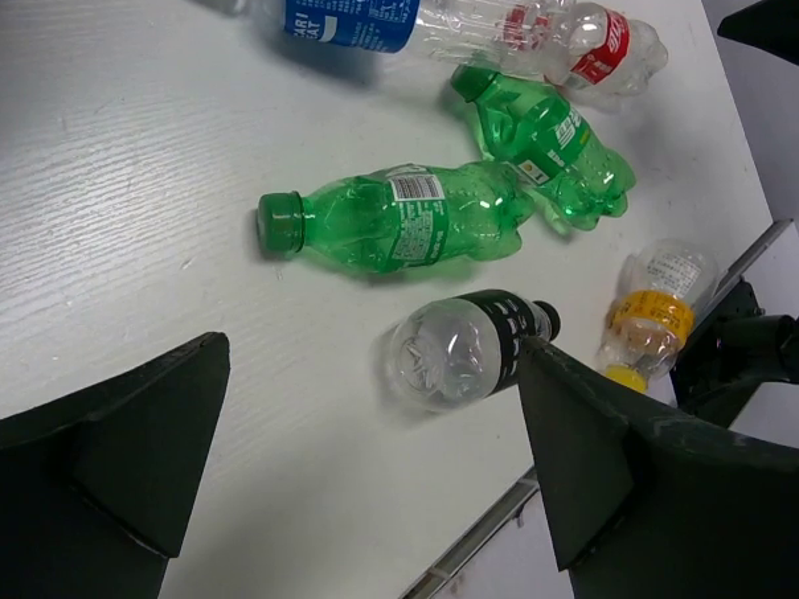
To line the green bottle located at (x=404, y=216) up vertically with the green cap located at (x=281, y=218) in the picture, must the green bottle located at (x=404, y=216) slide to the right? no
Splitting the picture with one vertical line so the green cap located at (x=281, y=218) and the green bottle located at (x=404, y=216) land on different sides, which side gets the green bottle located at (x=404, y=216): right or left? right
